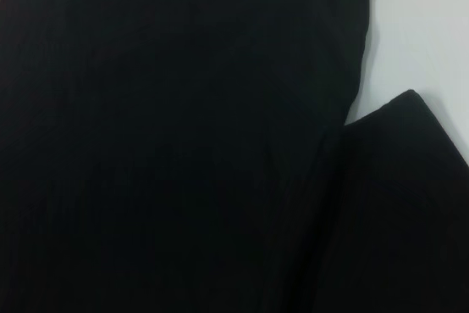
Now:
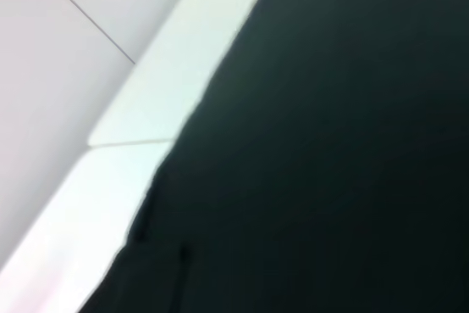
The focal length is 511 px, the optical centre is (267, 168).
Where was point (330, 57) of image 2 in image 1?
[64, 27]
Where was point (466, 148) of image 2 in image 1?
[160, 86]
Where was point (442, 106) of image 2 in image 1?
[145, 54]
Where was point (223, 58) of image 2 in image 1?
out of view
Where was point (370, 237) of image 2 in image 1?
[90, 180]
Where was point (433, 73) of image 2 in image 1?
[140, 27]
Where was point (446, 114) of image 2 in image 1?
[148, 60]
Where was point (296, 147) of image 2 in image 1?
[35, 116]
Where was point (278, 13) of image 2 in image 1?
out of view
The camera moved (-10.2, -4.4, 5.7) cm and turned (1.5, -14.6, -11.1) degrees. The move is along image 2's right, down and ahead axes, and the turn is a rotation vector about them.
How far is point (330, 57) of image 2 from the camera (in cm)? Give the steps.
Same point in image 1: (64, 27)
Lens distortion: small
Without the rotation = (64, 27) rotated by (-1.5, 14.6, 11.1) degrees = (231, 27)
Parallax in x = 231 - 330 = -99 px
Pixels from centre = 231 - 267 = -36 px
Depth = (focal length * move right - pixels from centre * move ahead) / parallax = (511 * (-10.2) - (-36) * 5.7) / (-99) = (-5212.2 - (-205.2)) / (-99) = -5007 / (-99) = 50.6 cm
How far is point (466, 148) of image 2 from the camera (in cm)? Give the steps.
Same point in image 1: (160, 86)
Lens distortion: small
Without the rotation = (160, 86) rotated by (-1.5, 14.6, 11.1) degrees = (307, 95)
Parallax in x = 307 - 466 = -159 px
Pixels from centre = 307 - 267 = 40 px
Depth = (focal length * move right - pixels from centre * move ahead) / parallax = (511 * (-10.2) - 40 * 5.7) / (-159) = (-5212.2 - 228) / (-159) = -5440.2 / (-159) = 34.2 cm
